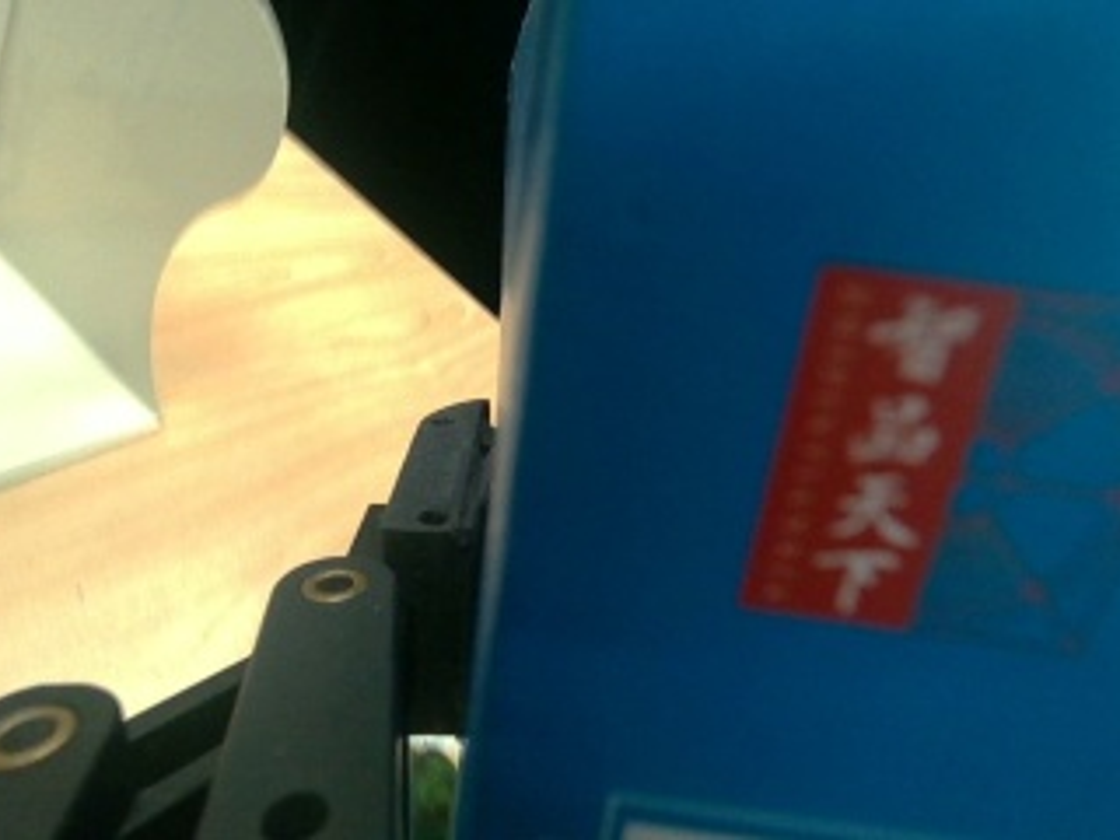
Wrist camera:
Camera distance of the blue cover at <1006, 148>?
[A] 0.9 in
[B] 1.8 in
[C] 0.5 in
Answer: B
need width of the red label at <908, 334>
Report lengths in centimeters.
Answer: 1.2 cm
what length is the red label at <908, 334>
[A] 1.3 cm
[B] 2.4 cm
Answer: B
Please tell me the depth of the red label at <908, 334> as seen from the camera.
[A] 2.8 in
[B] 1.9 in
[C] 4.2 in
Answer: B
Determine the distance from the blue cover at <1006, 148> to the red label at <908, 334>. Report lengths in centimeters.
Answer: 1.2 cm
